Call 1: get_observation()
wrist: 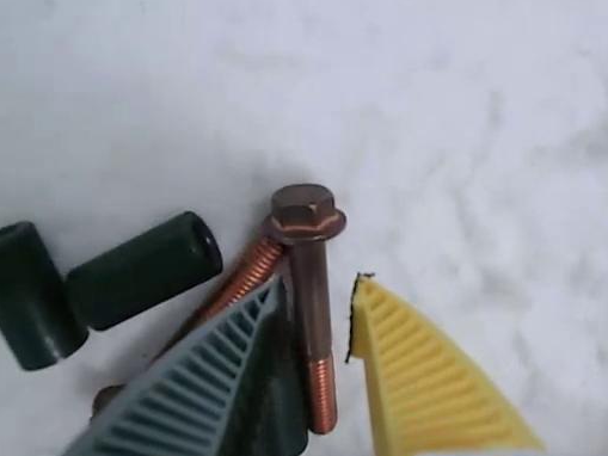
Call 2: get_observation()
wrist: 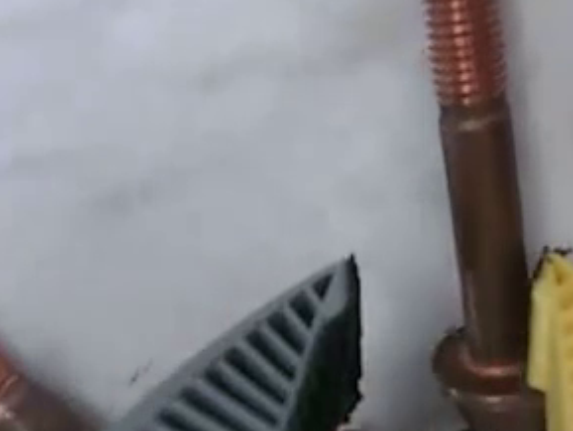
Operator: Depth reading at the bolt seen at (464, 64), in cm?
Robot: 11.5 cm
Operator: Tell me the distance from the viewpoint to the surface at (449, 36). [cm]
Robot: 11.4 cm
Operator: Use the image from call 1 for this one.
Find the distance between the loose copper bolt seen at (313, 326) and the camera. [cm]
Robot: 14.1 cm
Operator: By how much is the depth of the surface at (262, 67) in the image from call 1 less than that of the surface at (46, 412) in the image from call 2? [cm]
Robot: 2.0 cm
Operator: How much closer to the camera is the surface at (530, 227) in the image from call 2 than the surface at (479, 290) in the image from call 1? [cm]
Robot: 2.1 cm
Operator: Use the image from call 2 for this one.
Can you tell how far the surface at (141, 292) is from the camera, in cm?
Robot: 14.5 cm
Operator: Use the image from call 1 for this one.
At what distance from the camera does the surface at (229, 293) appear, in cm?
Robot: 14.4 cm
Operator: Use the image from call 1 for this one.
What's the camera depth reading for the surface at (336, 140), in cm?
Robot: 13.5 cm
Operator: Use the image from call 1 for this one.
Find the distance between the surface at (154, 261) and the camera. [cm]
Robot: 13.1 cm
